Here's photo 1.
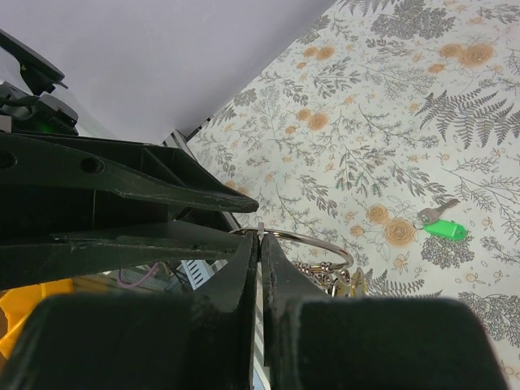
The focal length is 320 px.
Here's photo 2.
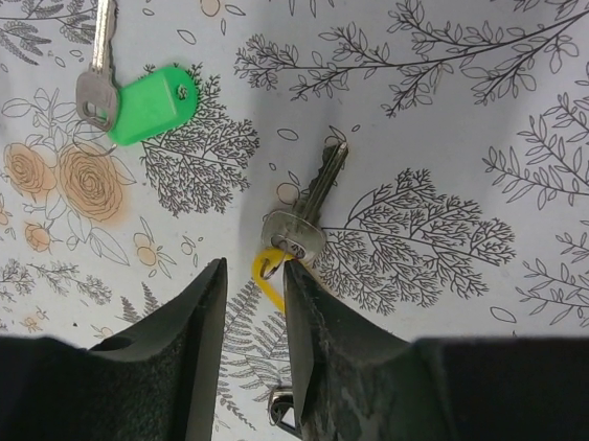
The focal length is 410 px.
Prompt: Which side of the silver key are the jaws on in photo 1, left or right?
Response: Left.

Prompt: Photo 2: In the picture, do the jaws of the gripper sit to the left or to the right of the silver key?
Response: Right.

